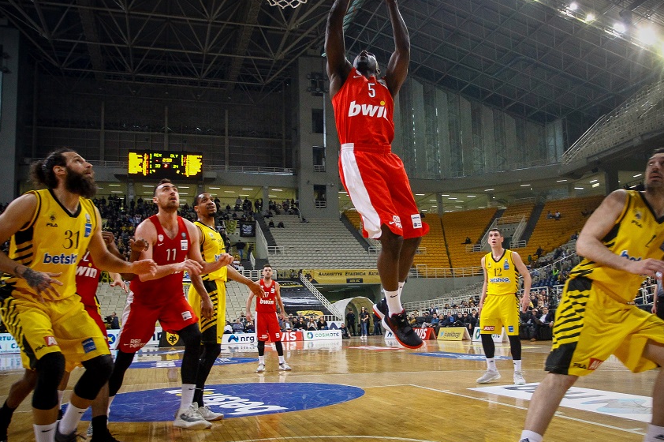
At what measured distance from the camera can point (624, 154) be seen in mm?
24998

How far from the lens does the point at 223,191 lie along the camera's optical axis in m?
36.2

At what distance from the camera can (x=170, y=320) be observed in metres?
5.07

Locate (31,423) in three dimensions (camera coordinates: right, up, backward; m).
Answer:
(-3.00, -2.02, -5.53)

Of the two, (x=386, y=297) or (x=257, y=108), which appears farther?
(x=257, y=108)

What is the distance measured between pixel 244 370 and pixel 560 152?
29502 mm

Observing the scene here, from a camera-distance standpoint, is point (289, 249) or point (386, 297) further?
point (289, 249)

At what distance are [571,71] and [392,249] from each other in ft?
100

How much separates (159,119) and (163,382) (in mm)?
30219

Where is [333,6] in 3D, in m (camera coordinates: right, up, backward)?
(0.02, 1.69, -4.33)

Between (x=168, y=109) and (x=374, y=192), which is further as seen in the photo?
(x=168, y=109)

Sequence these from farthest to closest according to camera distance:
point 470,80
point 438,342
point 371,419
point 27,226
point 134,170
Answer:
1. point 470,80
2. point 134,170
3. point 438,342
4. point 371,419
5. point 27,226

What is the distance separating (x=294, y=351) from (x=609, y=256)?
13.6 metres

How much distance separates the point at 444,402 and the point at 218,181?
2804 cm

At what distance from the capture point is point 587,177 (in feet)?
108

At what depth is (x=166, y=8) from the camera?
29683 millimetres

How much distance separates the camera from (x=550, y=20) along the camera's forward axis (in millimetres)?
26582

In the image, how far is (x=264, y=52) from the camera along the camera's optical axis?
30.4m

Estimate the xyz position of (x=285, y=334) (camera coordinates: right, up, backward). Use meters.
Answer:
(-1.75, -4.22, -20.54)

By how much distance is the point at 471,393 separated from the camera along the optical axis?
678cm

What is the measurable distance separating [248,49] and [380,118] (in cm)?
3020

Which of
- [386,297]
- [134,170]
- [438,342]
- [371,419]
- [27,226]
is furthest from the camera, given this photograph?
[134,170]

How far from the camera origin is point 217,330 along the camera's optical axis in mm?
6160
